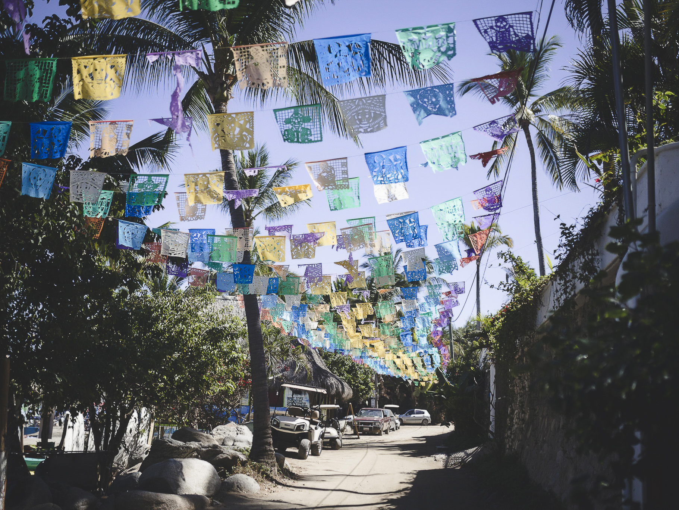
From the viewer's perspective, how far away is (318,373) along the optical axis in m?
28.3

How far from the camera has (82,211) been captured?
26.3 feet

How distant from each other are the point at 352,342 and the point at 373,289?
9914 millimetres

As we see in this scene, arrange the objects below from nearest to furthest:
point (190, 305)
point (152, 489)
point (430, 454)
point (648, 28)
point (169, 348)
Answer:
point (648, 28), point (152, 489), point (169, 348), point (190, 305), point (430, 454)

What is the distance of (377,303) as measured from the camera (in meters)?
18.5

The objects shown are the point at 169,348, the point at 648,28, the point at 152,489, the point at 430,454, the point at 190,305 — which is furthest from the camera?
the point at 430,454

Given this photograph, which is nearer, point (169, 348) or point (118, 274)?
point (118, 274)

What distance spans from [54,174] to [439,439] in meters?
22.2

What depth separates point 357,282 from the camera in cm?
1376

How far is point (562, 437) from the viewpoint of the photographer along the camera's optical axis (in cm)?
795

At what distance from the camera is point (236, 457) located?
1150 centimetres

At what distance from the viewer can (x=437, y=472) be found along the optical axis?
13989mm

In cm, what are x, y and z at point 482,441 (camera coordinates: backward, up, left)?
(-1720, -608, -468)

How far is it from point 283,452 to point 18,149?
13.3 metres

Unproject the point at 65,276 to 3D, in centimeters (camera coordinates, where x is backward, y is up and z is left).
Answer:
(-727, -30, 379)

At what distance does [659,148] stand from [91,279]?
280 inches

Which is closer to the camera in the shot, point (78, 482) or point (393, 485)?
point (78, 482)

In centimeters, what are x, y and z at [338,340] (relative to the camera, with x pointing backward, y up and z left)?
(-2364, -385, 7)

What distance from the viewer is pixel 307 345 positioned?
29080 mm

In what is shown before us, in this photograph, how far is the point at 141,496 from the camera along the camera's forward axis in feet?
26.0

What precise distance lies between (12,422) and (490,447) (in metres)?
10.6

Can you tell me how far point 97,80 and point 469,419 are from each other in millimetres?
16782
